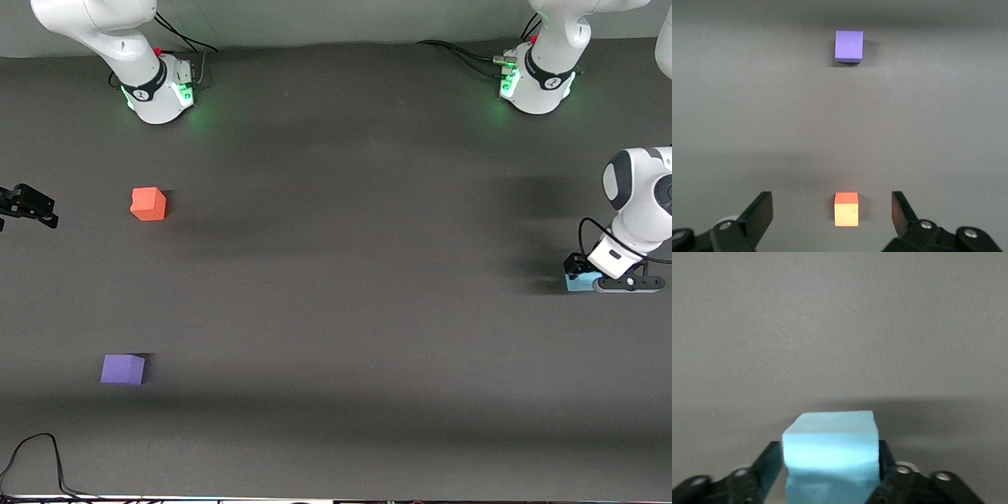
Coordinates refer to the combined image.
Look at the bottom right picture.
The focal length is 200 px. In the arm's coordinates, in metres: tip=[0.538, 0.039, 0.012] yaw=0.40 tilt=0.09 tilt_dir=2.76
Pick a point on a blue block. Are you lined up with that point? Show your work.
Blue block: pixel (829, 449)
Where the gripper would land: (828, 457)
Gap right in the picture ≈ 0.007 m
Gap up in the picture ≈ 0.023 m
Picture right, in the arm's axes = (cos(yaw), sin(yaw)) = (cos(0.40), sin(0.40)) = (0.921, 0.389)
Picture up, in the arm's axes = (-sin(yaw), cos(yaw)) = (-0.389, 0.921)
Move = gap right · picture right + gap up · picture up = 0.007 · (0.921, 0.389) + 0.023 · (-0.389, 0.921) = (-0.002, 0.024) m
Goal = tip + move = (0.538, 0.039) + (-0.002, 0.024) = (0.536, 0.063) m
Length of the move = √((-0.002)² + 0.024²) = 0.024 m
Lined up (within 0.02 m)? 0.024 ≥ 0.02, so no
